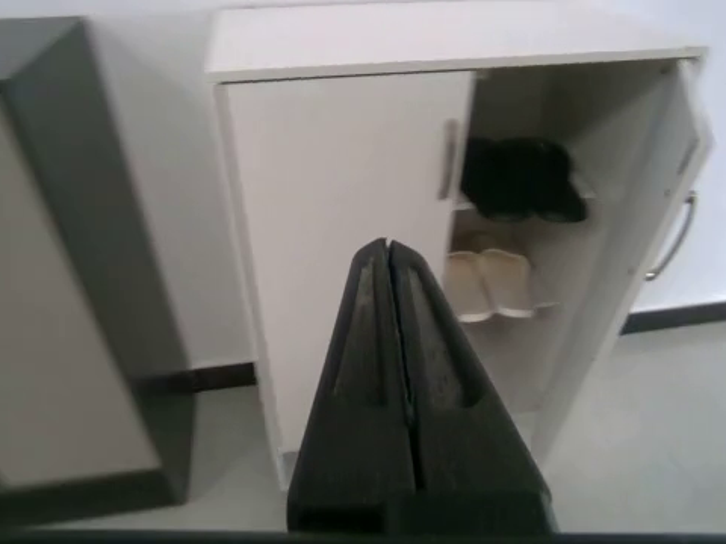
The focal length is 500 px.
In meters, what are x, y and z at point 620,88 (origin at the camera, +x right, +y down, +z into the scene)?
(0.306, -0.219, 0.607)

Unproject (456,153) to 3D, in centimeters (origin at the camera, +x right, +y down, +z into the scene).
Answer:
(9.5, -12.3, 52.4)

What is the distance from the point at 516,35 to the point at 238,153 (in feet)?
1.04

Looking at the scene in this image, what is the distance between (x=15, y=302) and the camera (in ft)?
1.75

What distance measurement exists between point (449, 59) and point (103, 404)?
60.1 cm

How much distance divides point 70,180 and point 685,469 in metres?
1.15

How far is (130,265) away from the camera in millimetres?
697

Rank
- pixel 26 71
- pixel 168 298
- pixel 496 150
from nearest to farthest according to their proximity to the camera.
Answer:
pixel 26 71 < pixel 496 150 < pixel 168 298

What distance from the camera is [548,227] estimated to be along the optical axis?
0.80 m

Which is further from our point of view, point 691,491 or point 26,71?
point 691,491

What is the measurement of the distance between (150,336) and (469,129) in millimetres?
597

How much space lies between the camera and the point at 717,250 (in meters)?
1.16

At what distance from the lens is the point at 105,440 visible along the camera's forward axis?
71.1cm

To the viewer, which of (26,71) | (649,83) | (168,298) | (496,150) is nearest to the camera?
(26,71)

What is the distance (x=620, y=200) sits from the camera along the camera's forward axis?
624 millimetres

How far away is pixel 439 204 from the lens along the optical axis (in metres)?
0.56

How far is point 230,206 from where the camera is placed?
0.51 meters

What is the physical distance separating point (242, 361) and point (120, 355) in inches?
16.77

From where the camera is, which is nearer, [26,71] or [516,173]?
[26,71]

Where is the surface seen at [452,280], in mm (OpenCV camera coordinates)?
(143, 14, 816)

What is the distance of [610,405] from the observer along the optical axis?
106.0 centimetres

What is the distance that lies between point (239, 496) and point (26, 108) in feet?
2.41

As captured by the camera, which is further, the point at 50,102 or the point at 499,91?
the point at 499,91
